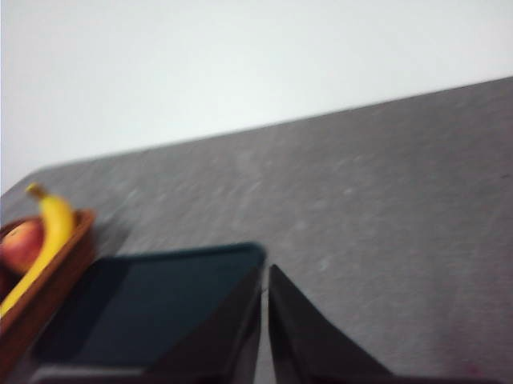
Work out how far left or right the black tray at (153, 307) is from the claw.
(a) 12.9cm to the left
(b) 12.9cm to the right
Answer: a
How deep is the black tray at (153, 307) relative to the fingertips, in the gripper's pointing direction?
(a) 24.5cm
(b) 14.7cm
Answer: a
